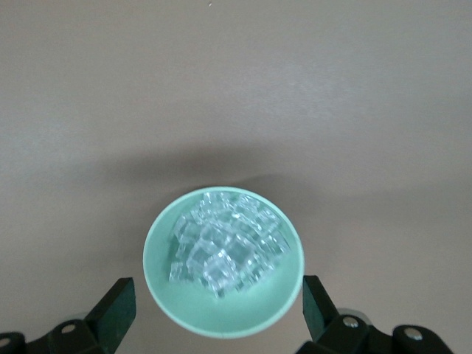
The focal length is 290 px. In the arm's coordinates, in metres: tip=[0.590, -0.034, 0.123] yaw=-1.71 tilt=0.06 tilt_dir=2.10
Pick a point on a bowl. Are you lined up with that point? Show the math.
Bowl: pixel (222, 324)
Spot straight below the gripper: (229, 228)
Gap right in the picture ~ -0.006 m
Gap up in the picture ~ -0.085 m
Picture right, in the arm's axes = (cos(yaw), sin(yaw)) = (cos(-1.71), sin(-1.71)) = (-0.139, -0.990)
Picture up, in the arm's axes = (-sin(yaw), cos(yaw)) = (0.990, -0.139)
Move = gap right * picture right + gap up * picture up = -0.006 * (-0.139, -0.990) + (-0.085) * (0.990, -0.139) = (-0.083, 0.018) m
Target = tip + move = (0.590, -0.034) + (-0.083, 0.018) = (0.507, -0.016) m
Length of the move = sqrt((-0.083)**2 + 0.018**2) = 0.085 m
Lined up (within 0.02 m)? 0.085 >= 0.02, so no
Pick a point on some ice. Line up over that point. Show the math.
Ice: pixel (225, 248)
Spot straight below the gripper: (229, 228)
Gap right in the picture ~ -0.003 m
Gap up in the picture ~ -0.020 m
Picture right, in the arm's axes = (cos(yaw), sin(yaw)) = (cos(-1.71), sin(-1.71)) = (-0.139, -0.990)
Picture up, in the arm's axes = (-sin(yaw), cos(yaw)) = (0.990, -0.139)
Move = gap right * picture right + gap up * picture up = -0.003 * (-0.139, -0.990) + (-0.020) * (0.990, -0.139) = (-0.019, 0.006) m
Target = tip + move = (0.590, -0.034) + (-0.019, 0.006) = (0.571, -0.028) m
Length of the move = sqrt((-0.019)**2 + 0.006**2) = 0.01992 m
Lined up before the move (within 0.02 m)? 0.01992 < 0.02, so yes
